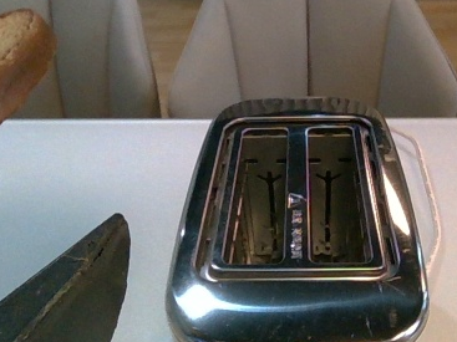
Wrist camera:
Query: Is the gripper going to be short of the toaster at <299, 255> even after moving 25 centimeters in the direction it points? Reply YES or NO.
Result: NO.
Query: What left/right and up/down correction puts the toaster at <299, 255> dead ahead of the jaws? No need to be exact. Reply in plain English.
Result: Go 0 centimeters left and 15 centimeters down.
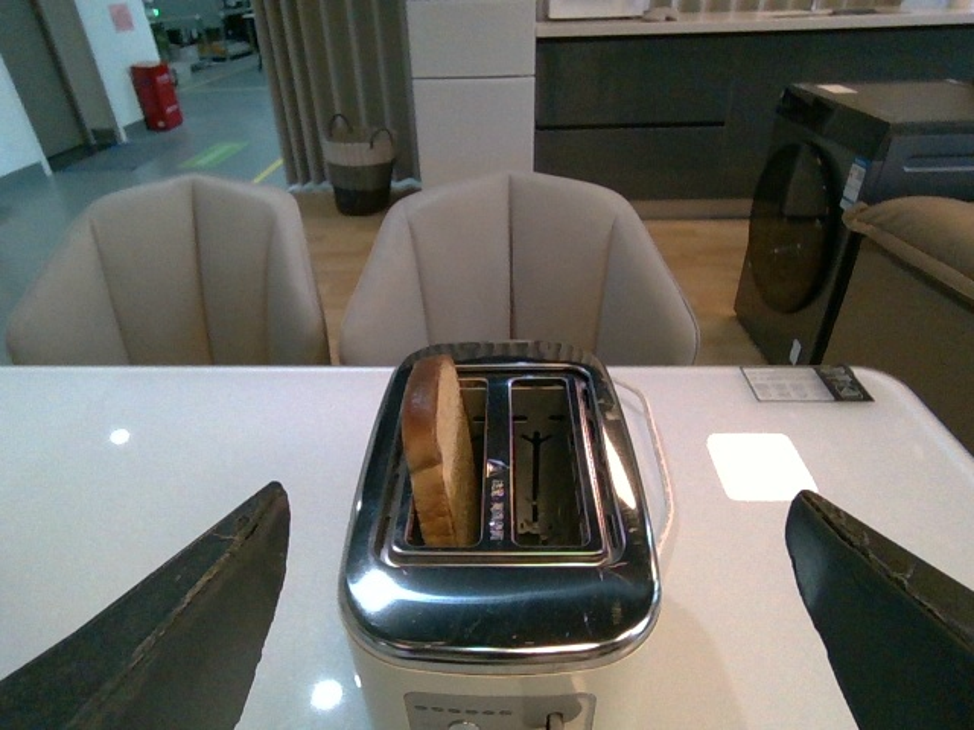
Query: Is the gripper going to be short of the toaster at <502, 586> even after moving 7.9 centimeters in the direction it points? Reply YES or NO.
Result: YES.
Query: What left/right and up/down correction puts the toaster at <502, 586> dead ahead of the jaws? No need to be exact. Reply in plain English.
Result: Go 0 centimeters left and 15 centimeters down.
